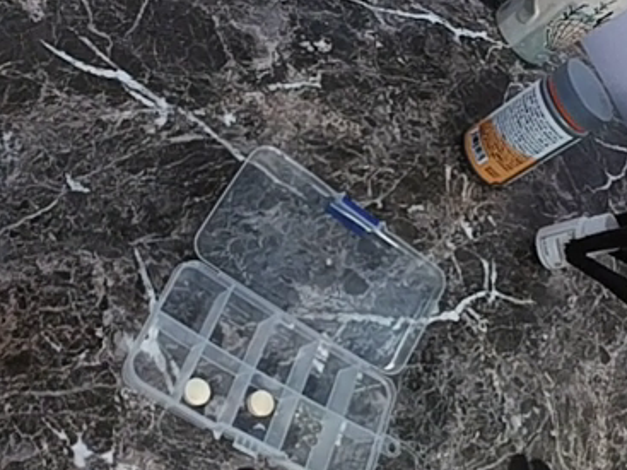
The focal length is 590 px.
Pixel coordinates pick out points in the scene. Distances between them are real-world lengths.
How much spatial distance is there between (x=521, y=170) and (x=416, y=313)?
14.5 cm

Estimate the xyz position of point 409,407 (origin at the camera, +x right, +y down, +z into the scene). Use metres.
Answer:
(0.052, 0.098, 0.318)

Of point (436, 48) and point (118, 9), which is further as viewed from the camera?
point (436, 48)

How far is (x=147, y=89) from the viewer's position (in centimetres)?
30.7

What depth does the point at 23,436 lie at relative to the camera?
0.212 meters

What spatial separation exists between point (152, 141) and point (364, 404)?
177 millimetres

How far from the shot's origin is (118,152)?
28.3 centimetres

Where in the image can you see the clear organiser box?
(294, 414)

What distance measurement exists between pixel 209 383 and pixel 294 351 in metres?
0.051

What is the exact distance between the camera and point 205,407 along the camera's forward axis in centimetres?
25.7

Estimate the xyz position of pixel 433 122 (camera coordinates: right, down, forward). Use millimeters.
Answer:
(90, -85, 430)

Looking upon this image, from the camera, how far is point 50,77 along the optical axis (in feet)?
0.906

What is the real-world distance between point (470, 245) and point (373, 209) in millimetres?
83

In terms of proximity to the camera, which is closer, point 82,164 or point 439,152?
point 82,164

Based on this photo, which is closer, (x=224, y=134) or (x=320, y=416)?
(x=320, y=416)

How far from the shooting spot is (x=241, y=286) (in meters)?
0.281

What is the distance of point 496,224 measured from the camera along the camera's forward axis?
1.386 ft

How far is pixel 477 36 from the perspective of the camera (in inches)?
20.51
